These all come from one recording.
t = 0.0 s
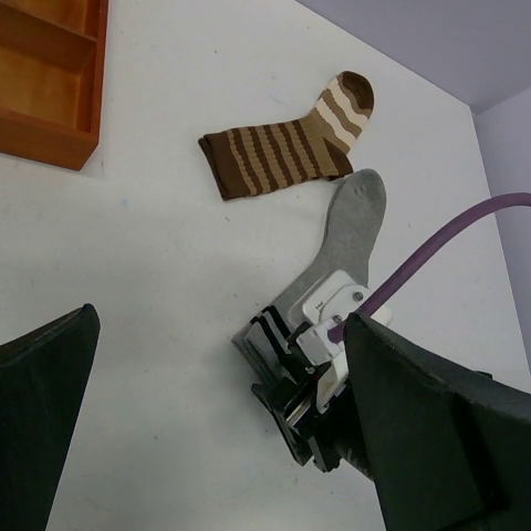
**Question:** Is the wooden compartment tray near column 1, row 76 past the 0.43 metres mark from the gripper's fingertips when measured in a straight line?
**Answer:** no

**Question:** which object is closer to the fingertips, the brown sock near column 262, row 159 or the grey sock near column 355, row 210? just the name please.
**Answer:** the brown sock

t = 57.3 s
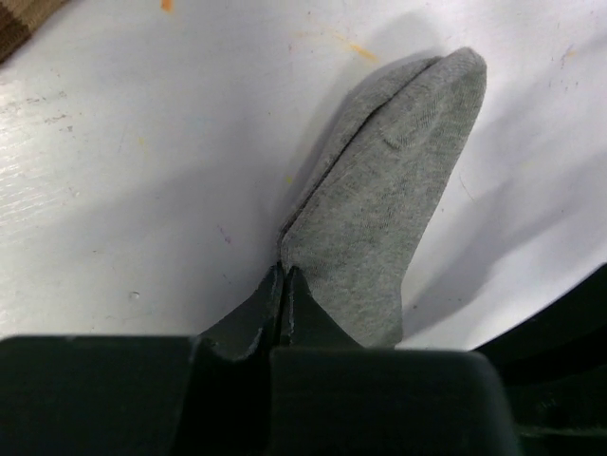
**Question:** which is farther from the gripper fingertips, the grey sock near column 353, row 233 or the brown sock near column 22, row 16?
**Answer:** the brown sock

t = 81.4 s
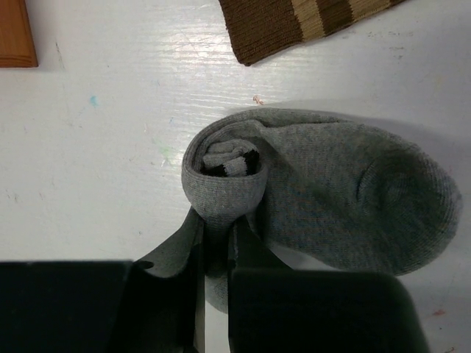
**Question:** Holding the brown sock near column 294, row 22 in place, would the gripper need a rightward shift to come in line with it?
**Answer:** yes

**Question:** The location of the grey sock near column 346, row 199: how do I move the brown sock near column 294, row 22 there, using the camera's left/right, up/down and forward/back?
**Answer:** right 0.026 metres; down 0.073 metres; forward 0.013 metres

